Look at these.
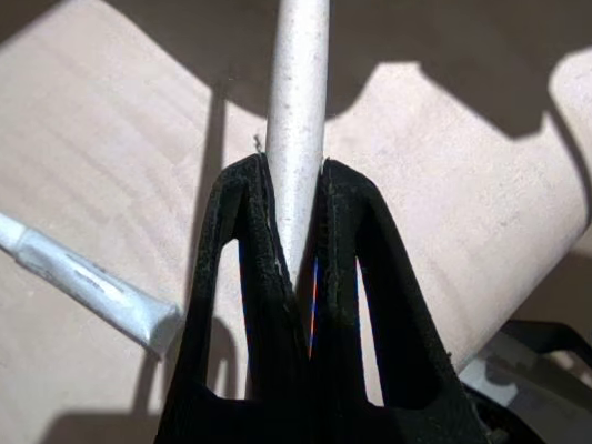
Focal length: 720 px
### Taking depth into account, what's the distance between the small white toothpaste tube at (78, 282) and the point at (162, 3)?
4.6 inches

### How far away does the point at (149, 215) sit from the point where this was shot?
10.0 inches

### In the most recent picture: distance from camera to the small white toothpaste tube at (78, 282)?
9.3 inches

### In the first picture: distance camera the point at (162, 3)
11.0 inches

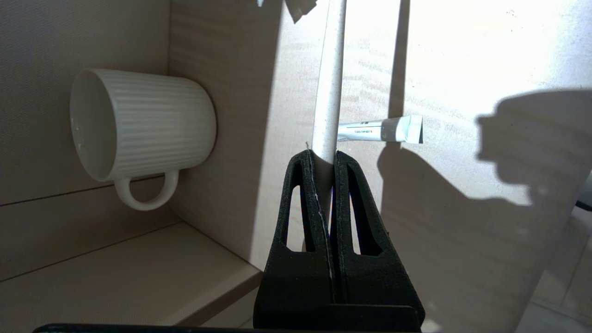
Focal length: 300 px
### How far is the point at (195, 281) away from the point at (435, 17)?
10.5 inches

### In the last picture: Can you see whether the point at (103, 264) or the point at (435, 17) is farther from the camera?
the point at (103, 264)

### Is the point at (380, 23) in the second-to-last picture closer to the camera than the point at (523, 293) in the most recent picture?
no

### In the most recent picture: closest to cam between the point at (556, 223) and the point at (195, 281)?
the point at (556, 223)

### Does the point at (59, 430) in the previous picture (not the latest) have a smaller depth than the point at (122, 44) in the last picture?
yes

